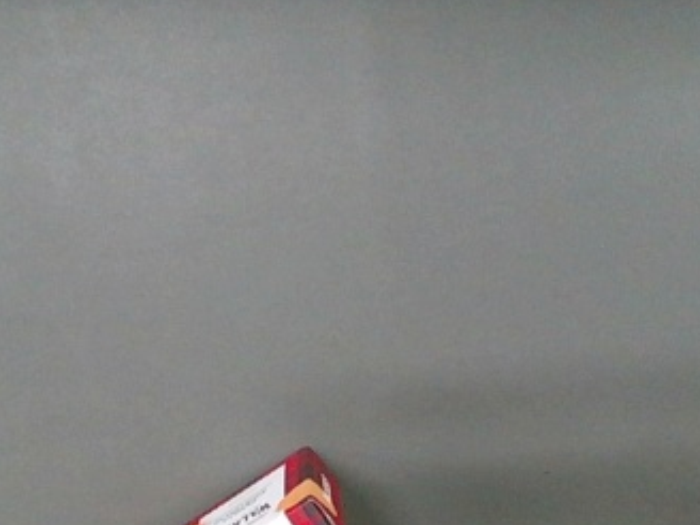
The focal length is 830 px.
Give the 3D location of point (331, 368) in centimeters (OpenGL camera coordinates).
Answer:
(-1.3, -7.1, -54.9)

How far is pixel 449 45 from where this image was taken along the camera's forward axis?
53.8 cm

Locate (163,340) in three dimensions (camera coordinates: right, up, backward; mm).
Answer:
(-124, -52, -540)

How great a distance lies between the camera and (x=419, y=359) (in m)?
0.55

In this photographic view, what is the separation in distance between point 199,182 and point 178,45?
86 millimetres

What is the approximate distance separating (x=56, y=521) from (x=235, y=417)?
0.15 meters

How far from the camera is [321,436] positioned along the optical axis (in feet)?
1.81

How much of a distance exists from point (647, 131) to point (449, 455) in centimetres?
24.5

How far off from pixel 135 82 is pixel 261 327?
0.580 ft

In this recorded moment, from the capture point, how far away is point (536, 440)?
563 mm

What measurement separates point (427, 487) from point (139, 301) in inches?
9.10

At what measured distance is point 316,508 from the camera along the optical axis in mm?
476

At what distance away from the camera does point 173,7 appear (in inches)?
20.64

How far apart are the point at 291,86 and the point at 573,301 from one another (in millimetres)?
230

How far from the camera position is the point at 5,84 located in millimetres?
521

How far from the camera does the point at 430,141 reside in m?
0.54

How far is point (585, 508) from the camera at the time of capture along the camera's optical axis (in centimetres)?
56.8

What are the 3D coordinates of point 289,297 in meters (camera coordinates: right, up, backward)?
(-0.041, -0.024, -0.543)
